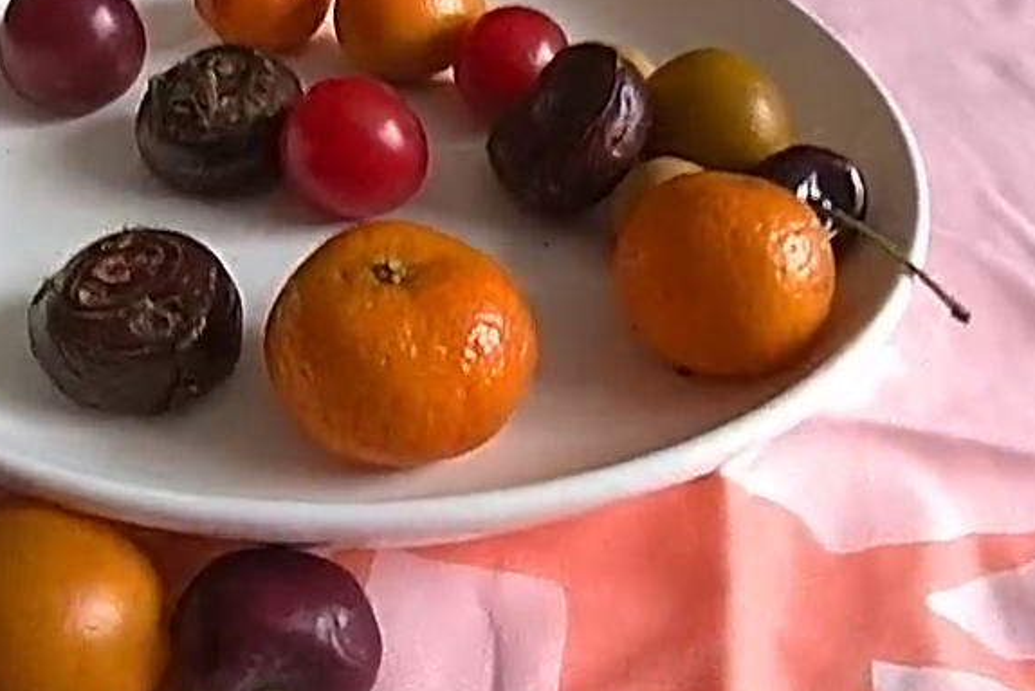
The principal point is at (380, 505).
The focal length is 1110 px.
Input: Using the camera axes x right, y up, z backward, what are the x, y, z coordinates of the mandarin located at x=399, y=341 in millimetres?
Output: (5, 21, -175)
